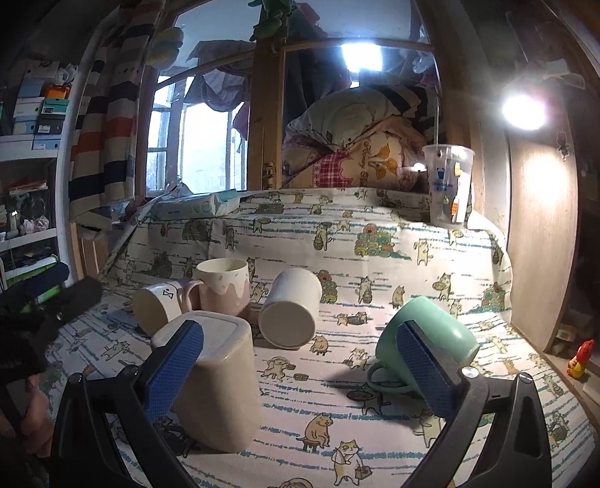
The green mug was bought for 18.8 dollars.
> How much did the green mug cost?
The green mug cost 18.8 dollars.
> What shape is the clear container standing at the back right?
A tall, tapered cylinder
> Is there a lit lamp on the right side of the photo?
Yes, there is.
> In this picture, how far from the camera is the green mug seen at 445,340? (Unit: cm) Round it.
About 17 centimetres from the camera.
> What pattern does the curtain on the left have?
The curtain has broad stripes in dark, red and pale colours.
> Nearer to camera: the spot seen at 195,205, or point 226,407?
That's point 226,407.
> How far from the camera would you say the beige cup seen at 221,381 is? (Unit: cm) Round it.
Roughly 12 centimetres from the viewpoint.
